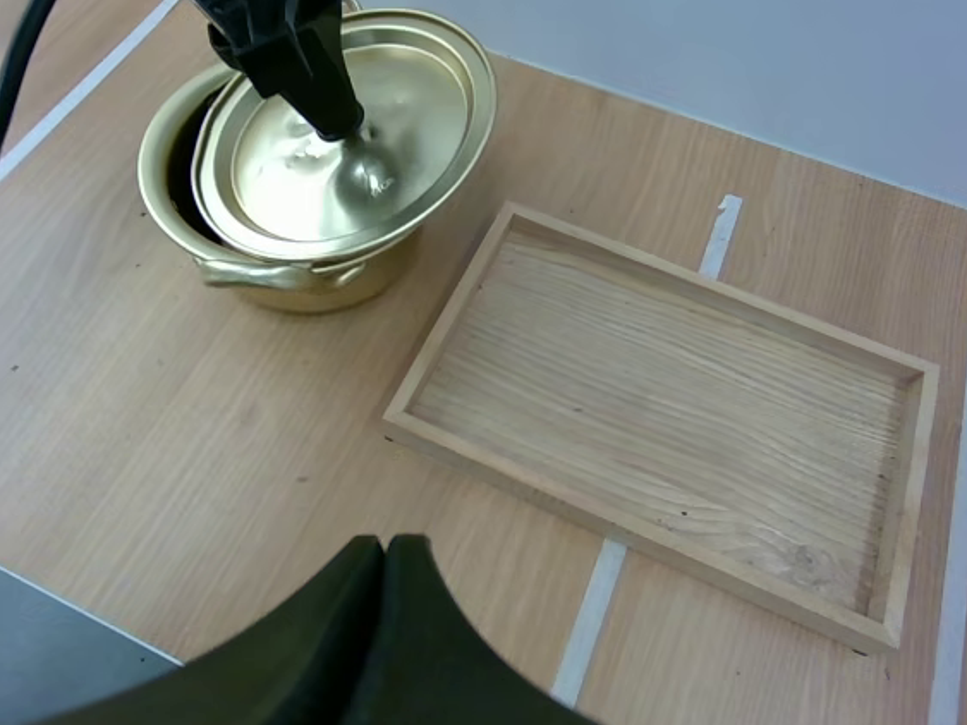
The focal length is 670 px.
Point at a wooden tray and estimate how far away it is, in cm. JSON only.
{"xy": [667, 413], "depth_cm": 36.0}
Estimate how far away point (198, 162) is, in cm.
34.9
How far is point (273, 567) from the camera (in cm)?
32.6
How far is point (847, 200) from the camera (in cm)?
44.1
